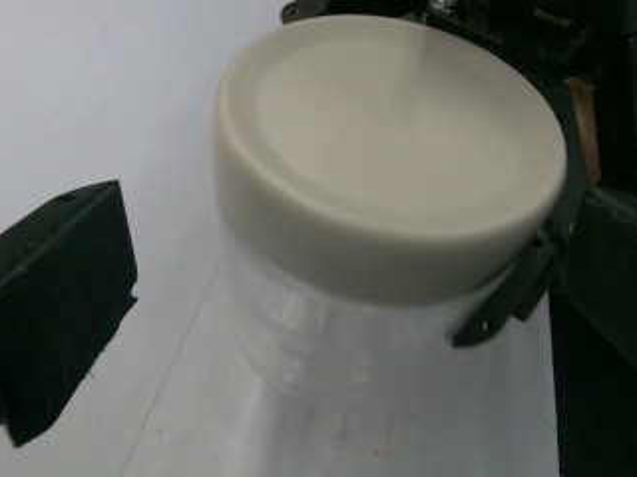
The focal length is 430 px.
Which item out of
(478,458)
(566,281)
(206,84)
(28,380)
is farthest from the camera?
(206,84)

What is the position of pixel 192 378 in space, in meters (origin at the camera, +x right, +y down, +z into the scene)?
(-0.064, 0.071, 0.219)

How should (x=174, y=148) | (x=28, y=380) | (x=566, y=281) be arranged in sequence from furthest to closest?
(x=174, y=148), (x=566, y=281), (x=28, y=380)

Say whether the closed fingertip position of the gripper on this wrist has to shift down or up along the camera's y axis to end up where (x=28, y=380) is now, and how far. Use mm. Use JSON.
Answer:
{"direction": "down", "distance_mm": 25}

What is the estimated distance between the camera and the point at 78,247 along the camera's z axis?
0.070m

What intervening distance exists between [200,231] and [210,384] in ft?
0.313

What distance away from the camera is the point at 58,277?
6.7 cm

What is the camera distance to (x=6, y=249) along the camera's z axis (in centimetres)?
6.3

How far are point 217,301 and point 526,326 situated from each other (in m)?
0.184

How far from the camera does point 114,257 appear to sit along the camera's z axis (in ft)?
0.259

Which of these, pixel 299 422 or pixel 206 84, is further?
pixel 206 84

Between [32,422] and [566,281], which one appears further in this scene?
[566,281]

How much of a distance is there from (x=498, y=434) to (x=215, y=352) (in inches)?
6.01

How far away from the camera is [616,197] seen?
0.076 meters

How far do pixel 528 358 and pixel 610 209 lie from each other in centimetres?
20.0

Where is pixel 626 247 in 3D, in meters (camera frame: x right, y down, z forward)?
(0.051, 0.001, 0.071)

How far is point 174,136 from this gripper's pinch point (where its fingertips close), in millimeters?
244

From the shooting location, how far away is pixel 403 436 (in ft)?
0.705

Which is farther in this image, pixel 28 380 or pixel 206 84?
pixel 206 84

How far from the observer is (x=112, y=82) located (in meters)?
0.339

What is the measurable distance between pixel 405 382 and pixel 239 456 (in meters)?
0.092

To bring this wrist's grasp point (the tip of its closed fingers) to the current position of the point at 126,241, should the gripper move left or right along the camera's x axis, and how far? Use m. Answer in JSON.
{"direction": "left", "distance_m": 0.042}

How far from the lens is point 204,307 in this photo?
242 millimetres

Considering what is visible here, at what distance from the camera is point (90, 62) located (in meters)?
0.349

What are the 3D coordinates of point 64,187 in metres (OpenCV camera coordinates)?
(-0.162, -0.033, 0.277)

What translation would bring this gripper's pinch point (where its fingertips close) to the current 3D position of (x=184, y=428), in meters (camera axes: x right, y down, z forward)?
(-0.070, 0.095, 0.099)

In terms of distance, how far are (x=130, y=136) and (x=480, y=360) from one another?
27.5cm
